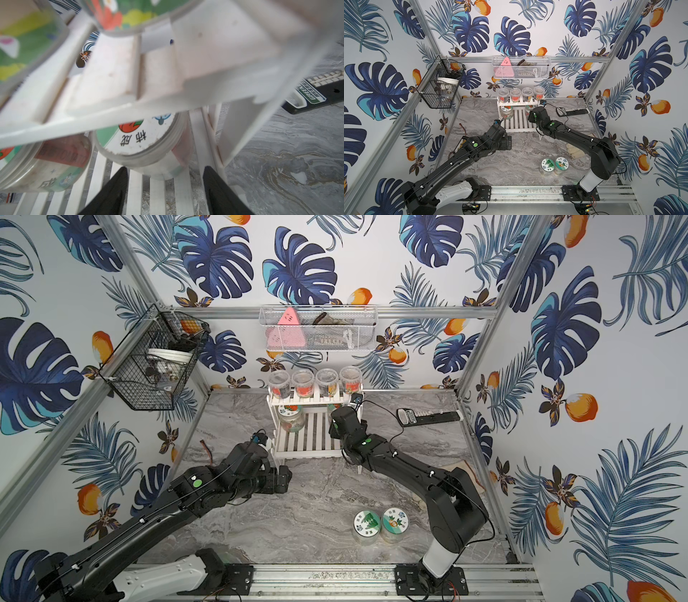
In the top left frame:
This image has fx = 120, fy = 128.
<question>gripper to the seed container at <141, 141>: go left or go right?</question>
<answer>Left.</answer>
